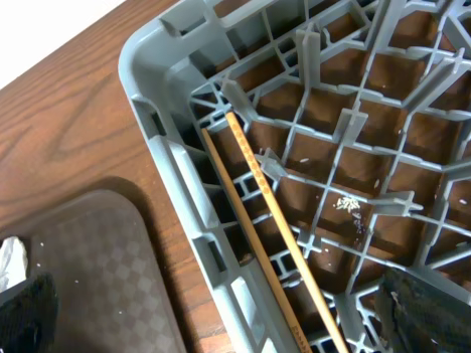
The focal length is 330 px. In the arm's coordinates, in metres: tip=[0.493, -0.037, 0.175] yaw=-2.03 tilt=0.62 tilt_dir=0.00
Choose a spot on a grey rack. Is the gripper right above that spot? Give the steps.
Grey rack: pixel (185, 63)
Going straight down, the gripper lands at: (278, 249)
Error right in the image ≈ -0.061 m
Error up in the image ≈ 0.138 m
Image right, in the arm's axes = (cos(yaw), sin(yaw)) = (cos(-2.03), sin(-2.03)) = (-0.443, -0.896)
Image up, in the arm's axes = (-sin(yaw), cos(yaw)) = (0.896, -0.443)
Move = error right × image right + error up × image up = -0.061 × (-0.443, -0.896) + 0.138 × (0.896, -0.443) = (0.151, -0.006) m
Target = tip + move = (0.493, -0.037) + (0.151, -0.006) = (0.644, -0.043) m
Distance to move = √(0.151² + (-0.006)²) = 0.151 m
Lined up (within 0.02 m)? 0.151 ≥ 0.02, so no
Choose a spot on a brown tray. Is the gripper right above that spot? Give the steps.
Brown tray: pixel (87, 241)
Going straight down, the gripper lands at: (278, 249)
Error right in the image ≈ -0.186 m
Error up in the image ≈ -0.001 m
Image right, in the arm's axes = (cos(yaw), sin(yaw)) = (cos(-2.03), sin(-2.03)) = (-0.443, -0.896)
Image up, in the arm's axes = (-sin(yaw), cos(yaw)) = (0.896, -0.443)
Move = error right × image right + error up × image up = -0.186 × (-0.443, -0.896) + (-0.001) × (0.896, -0.443) = (0.082, 0.167) m
Target = tip + move = (0.493, -0.037) + (0.082, 0.167) = (0.575, 0.130) m
Distance to move = √(0.082² + 0.167²) = 0.186 m
Lined up (within 0.02 m)? 0.186 ≥ 0.02, so no
